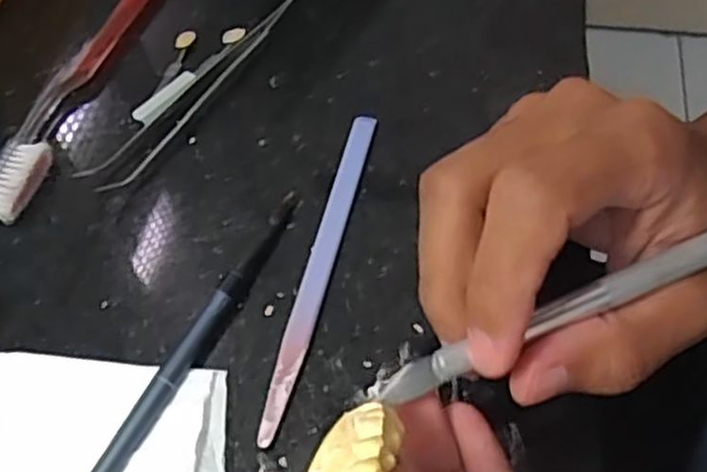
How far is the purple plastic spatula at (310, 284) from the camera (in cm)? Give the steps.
Endpoints: (368, 116), (261, 449)
Physical span: about 13.1 cm
Span in pixels = sqrt((368 - 261)^2 + (449 - 116)^2) = 350 px
Focal length: about 740 px
Depth = focal length * physical span / span in pixels = 740 * 13.1 / 350 = 27.7 cm
